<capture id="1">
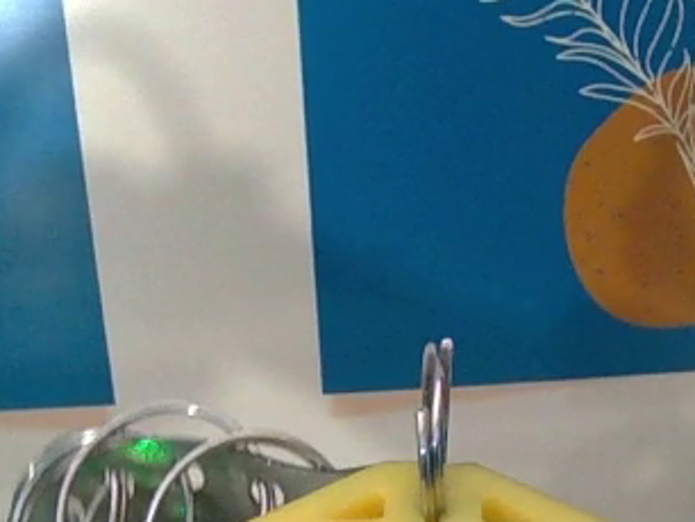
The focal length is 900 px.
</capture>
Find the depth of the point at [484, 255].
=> Its depth is about 51.9 centimetres.
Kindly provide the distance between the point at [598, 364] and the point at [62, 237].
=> Estimated: 32.3 centimetres.
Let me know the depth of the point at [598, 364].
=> I'd say 54.0 centimetres.
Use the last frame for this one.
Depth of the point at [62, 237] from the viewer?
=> 52.0 centimetres, roughly.
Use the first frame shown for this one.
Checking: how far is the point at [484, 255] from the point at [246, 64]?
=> Straight line: 17.3 centimetres.
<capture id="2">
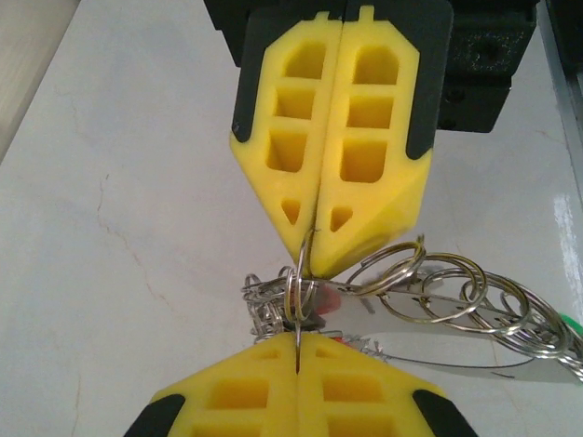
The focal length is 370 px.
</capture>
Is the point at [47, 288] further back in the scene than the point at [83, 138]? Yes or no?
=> No.
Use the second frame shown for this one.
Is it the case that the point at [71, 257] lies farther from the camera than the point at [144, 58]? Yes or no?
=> No.
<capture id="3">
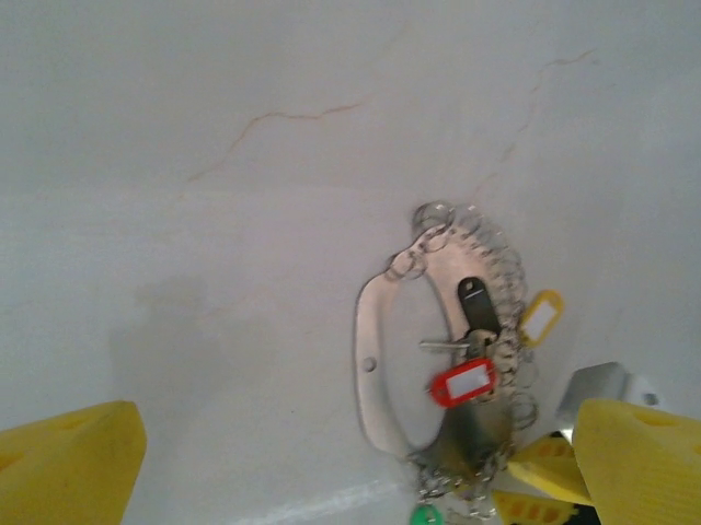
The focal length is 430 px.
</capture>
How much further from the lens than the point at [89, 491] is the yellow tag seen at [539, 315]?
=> 24.2 centimetres more distance.
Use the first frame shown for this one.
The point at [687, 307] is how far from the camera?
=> Around 52.7 centimetres.
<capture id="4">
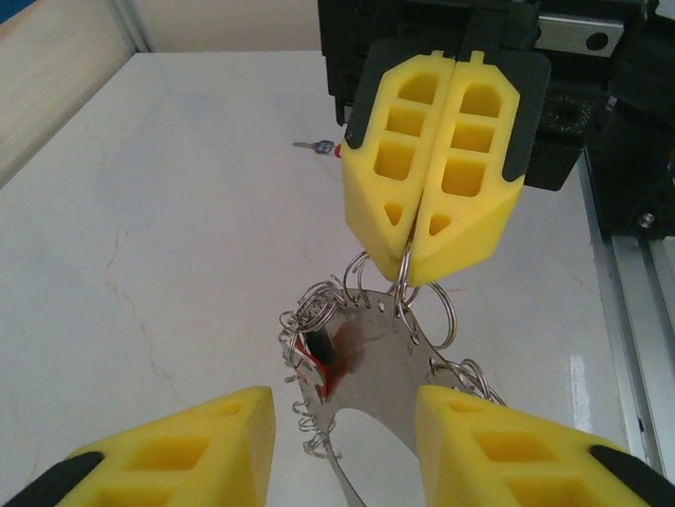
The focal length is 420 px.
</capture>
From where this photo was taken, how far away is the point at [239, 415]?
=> I'd estimate 7.6 centimetres.
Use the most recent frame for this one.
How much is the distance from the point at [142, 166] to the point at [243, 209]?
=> roughly 17.6 centimetres
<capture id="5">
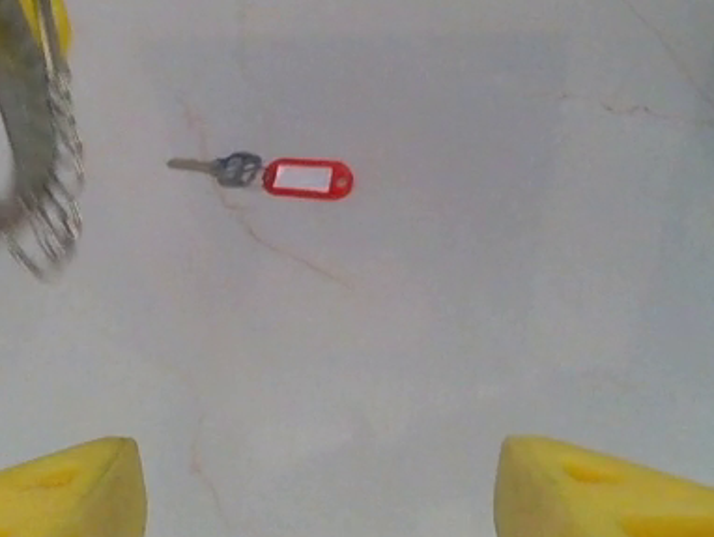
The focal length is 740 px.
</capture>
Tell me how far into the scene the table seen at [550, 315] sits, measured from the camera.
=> 31.8 centimetres or so.
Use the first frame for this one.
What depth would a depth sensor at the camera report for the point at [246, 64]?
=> 48.6 centimetres or so.
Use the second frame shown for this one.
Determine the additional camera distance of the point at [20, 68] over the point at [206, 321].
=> 28.4 centimetres behind.
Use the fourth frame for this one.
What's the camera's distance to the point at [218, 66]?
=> 67.6 centimetres from the camera.
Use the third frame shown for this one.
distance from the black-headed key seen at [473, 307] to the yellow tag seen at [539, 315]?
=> They're about 6.4 centimetres apart.
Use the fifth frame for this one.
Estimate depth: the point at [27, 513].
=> Roughly 7.2 centimetres.
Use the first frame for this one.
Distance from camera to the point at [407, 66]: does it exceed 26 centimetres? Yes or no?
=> Yes.
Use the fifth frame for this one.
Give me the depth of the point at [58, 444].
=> About 29.7 centimetres.
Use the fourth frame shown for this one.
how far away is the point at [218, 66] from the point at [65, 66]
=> Roughly 23.8 centimetres.
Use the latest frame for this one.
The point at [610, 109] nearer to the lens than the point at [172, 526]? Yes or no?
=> No.
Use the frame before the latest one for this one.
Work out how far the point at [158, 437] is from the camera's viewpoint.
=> Somewhere near 7.0 centimetres.
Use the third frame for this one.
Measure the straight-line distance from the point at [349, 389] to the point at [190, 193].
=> About 14.6 centimetres, straight-line.
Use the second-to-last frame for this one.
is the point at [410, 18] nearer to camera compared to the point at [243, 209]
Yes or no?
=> Yes.
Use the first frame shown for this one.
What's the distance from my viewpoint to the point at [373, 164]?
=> Roughly 50.3 centimetres.
